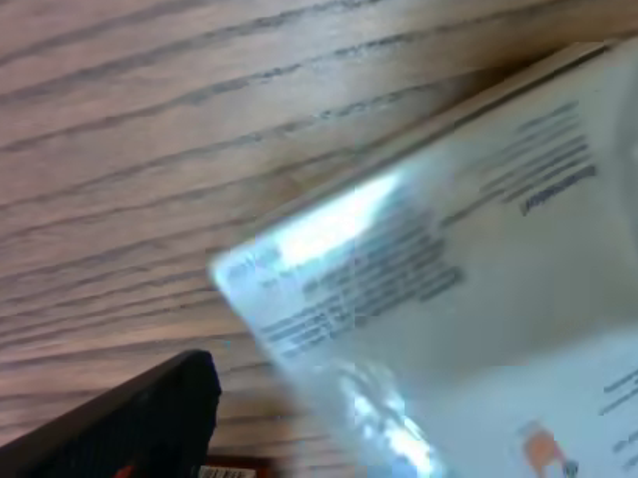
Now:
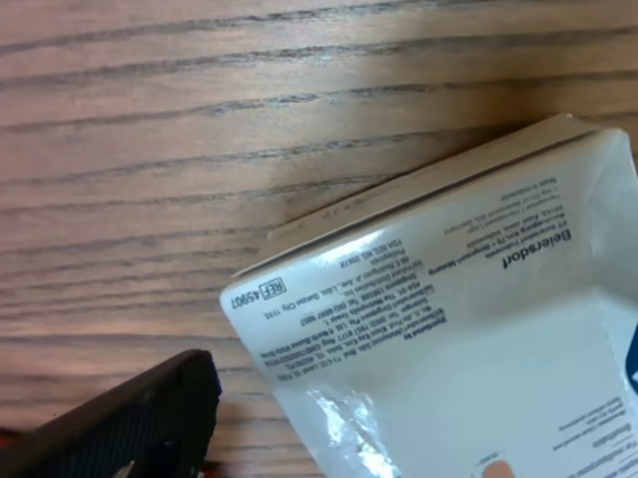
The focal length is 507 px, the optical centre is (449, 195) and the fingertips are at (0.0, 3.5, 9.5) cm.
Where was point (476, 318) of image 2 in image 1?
[498, 273]
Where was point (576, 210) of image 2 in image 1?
[601, 140]
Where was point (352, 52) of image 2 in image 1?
[329, 10]
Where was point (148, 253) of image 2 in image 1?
[161, 255]
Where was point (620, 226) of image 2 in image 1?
out of view
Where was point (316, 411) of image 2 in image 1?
[331, 389]
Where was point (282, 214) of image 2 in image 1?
[285, 195]
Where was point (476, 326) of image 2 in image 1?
[499, 282]
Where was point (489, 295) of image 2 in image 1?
[510, 245]
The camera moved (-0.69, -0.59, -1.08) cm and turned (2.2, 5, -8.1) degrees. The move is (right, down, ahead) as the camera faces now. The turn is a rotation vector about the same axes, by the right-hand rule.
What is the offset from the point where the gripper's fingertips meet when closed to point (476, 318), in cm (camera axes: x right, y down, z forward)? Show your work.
Match in image 1: (498, 273)
Lens distortion: small
Corrected for the turn = (498, 273) rotated by (-2.2, -5, 8.1) degrees = (441, 296)
Disparity in x = 441 − 476 = -35 px
Pixels from centre = 441 − 449 = -8 px
Depth = (focal length × move right − pixels from centre × move ahead) ÷ disparity = (507 × (-0.69) − (-8) × (-1.08)) ÷ (-35) = (-349.83 − 8.64) ÷ (-35) = -358.47 ÷ (-35) = 10.2 cm
Right of the camera = (x − centre x) × depth ÷ focal length = (476 − 449) × 10.2 ÷ 507 = 0.5 cm
Down from the camera = (y − centre y) × depth ÷ focal length = (318 − 195) × 10.2 ÷ 507 = 2.5 cm
From the fingertips = (right, down, depth) − fingertips = (0.5, 2.5, 10.2) − (0.0, 3.5, 9.5) = (0.5, -1.0, 0.7) cm
Between the fingers? maybe
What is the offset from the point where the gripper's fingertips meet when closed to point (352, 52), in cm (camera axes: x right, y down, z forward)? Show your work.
Match in image 1: (329, 10)
Lens distortion: small
Corrected for the turn = (329, 10) rotated by (-2.2, -5, 8.1) degrees = (310, 10)
Disparity in x = 310 − 352 = -42 px
Pixels from centre = 310 − 449 = -139 px
Depth = (focal length × move right − pixels from centre × move ahead) ÷ disparity = (507 × (-0.69) − (-139) × (-1.08)) ÷ (-42) = (-349.83 − 150.12) ÷ (-42) = -499.95 ÷ (-42) = 11.9 cm
Right of the camera = (x − centre x) × depth ÷ focal length = (352 − 449) × 11.9 ÷ 507 = -2.3 cm
Down from the camera = (y − centre y) × depth ÷ focal length = (52 − 195) × 11.9 ÷ 507 = -3.4 cm
From the fingertips = (right, down, depth) − fingertips = (-2.3, -3.4, 11.9) − (0.0, 3.5, 9.5) = (-2.3, -6.9, 2.4) cm
Between the fingers? no
